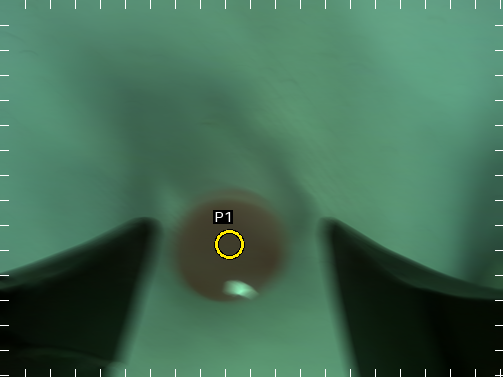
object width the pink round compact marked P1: 5.5 centimetres.
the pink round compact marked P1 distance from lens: 14.6 centimetres.
